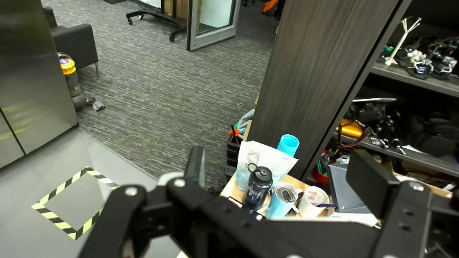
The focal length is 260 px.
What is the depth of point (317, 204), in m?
1.06
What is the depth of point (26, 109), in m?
1.88
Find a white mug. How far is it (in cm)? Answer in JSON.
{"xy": [308, 205], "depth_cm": 104.6}
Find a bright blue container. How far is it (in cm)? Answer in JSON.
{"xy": [288, 143], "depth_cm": 117.0}
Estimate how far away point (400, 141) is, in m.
1.30
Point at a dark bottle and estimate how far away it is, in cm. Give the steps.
Pixel: (256, 191)
Edge pixels: (248, 186), (268, 191)
Span in the image = sqrt((268 - 248)**2 + (191 - 186)**2) = 21 px
Real span ~ 8.2 cm
Distance from the camera = focal length * real span / span in the image = 260 * 8.2 / 21 = 101.5 cm
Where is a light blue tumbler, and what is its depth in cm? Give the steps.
Pixel: (280, 205)
Edge pixels: (271, 199), (293, 206)
Span in the image = sqrt((293 - 271)**2 + (206 - 199)**2) = 23 px
Real span ~ 8.7 cm
Distance from the camera = focal length * real span / span in the image = 260 * 8.7 / 23 = 98.3 cm
